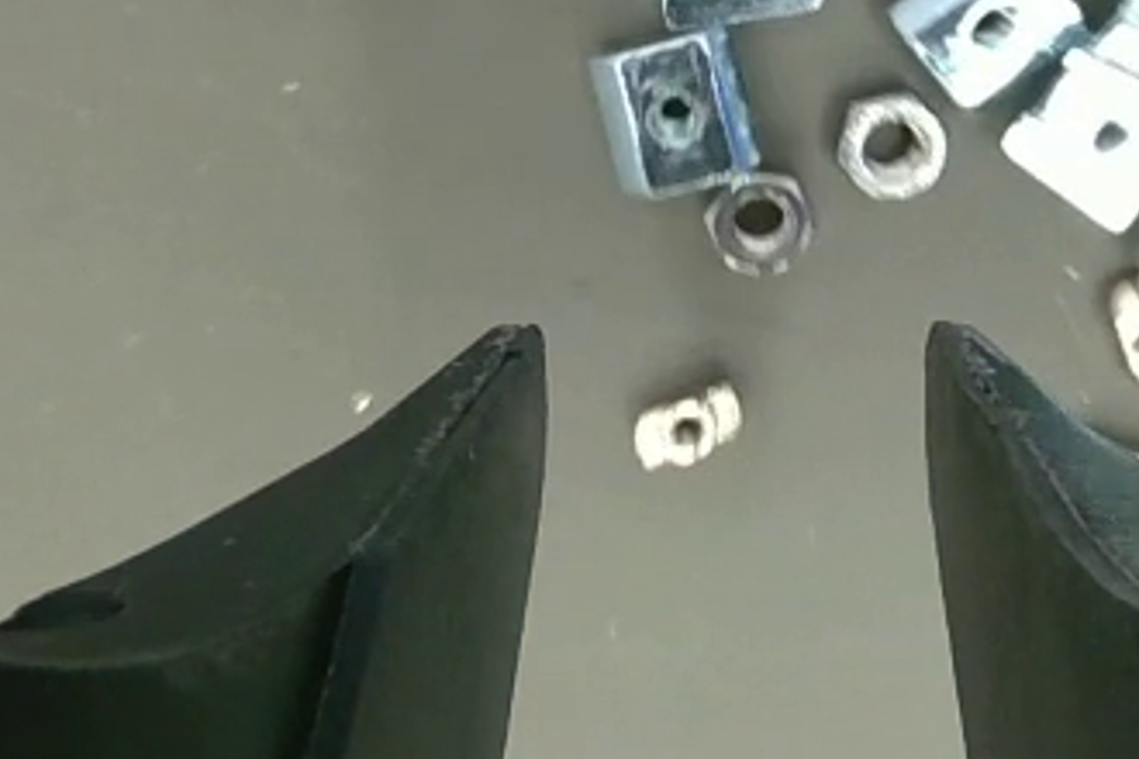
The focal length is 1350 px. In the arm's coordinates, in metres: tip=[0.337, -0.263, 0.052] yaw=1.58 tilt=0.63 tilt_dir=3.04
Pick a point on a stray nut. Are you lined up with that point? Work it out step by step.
Stray nut: at (678, 432)
Spot straight below the gripper: (713, 263)
Offset right in the picture ≈ -0.005 m
Offset up in the picture ≈ -0.025 m
Picture right, in the arm's axes = (cos(yaw), sin(yaw)) = (cos(1.58), sin(1.58)) = (-0.009, 1.000)
Picture up, in the arm's axes = (-sin(yaw), cos(yaw)) = (-1.000, -0.009)
Move = offset right × picture right + offset up × picture up = -0.005 × (-0.009, 1.000) + (-0.025) × (-1.000, -0.009) = (0.025, -0.005) m
New position = tip + move = (0.337, -0.263) + (0.025, -0.005) = (0.362, -0.268) m
Length of the move = √(0.025² + (-0.005)²) = 0.025 m
Lined up (within 0.02 m)? 0.025 ≥ 0.02, so no
